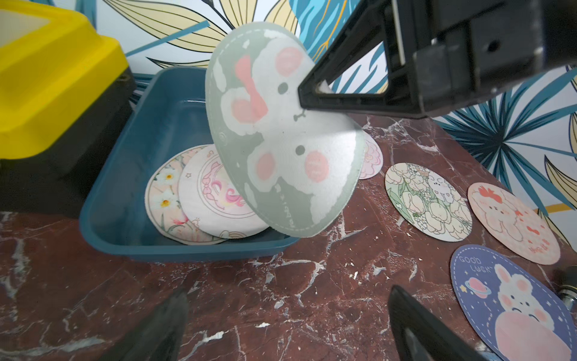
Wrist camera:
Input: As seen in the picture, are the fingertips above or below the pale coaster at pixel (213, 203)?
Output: below
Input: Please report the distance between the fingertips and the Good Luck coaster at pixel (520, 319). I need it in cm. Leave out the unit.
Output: 43.0
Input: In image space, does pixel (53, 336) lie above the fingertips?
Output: no
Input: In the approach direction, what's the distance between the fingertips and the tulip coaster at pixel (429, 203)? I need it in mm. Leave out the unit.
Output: 282
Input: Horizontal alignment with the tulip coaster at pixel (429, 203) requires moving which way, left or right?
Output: right
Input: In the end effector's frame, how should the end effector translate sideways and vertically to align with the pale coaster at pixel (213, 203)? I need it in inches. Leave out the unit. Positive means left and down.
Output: 4.4, 3.1
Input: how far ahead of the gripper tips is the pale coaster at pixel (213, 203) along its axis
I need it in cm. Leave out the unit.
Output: 19.2
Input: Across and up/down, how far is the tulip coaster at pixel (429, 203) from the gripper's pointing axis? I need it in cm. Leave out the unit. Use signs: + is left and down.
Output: -28.8, 13.8
